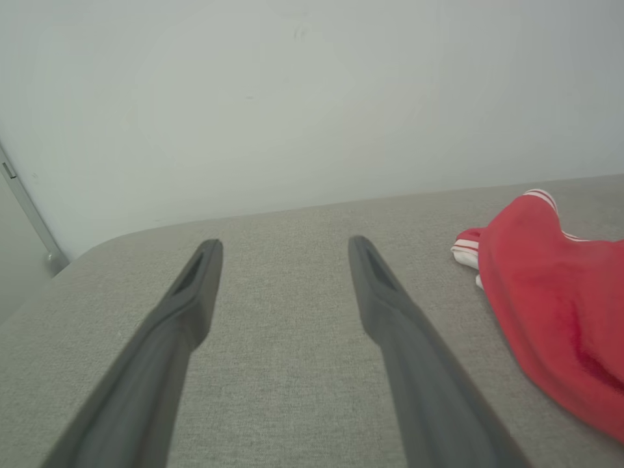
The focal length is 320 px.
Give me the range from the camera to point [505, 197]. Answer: 43.1 cm from the camera.
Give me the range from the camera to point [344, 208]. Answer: 47.1 cm from the camera.
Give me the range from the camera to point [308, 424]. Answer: 20.3 cm from the camera.
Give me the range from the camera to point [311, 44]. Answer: 54.9 cm from the camera.
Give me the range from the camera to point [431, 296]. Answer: 28.0 cm from the camera.
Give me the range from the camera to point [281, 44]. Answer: 54.9 cm from the camera.
